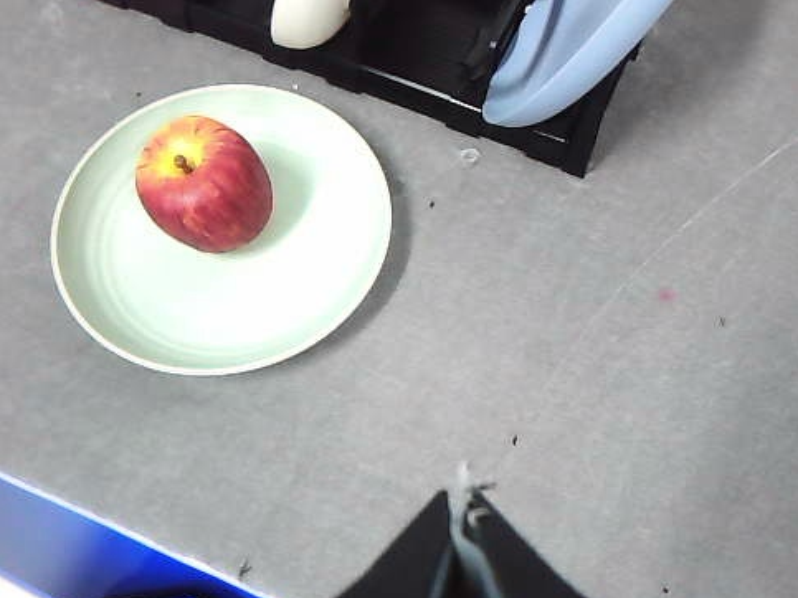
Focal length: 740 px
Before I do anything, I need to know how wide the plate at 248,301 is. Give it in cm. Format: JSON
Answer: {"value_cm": 19.8}
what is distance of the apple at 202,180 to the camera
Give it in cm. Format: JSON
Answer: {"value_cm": 40.3}
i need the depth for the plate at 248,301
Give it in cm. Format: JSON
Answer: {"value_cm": 44.8}
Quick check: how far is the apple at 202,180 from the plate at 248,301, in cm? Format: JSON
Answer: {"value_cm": 7.7}
